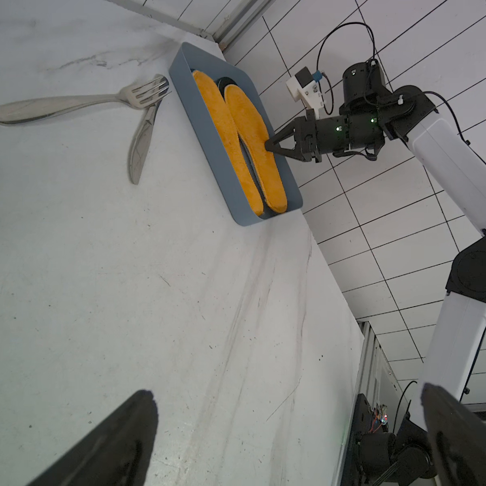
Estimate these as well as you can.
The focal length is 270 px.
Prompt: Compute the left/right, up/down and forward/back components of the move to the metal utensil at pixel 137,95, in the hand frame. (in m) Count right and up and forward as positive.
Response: [-0.177, +0.090, +0.316]

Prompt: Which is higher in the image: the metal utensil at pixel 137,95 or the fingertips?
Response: the metal utensil at pixel 137,95

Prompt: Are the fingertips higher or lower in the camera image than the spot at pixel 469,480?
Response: higher

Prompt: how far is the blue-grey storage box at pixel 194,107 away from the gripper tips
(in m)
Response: 0.400

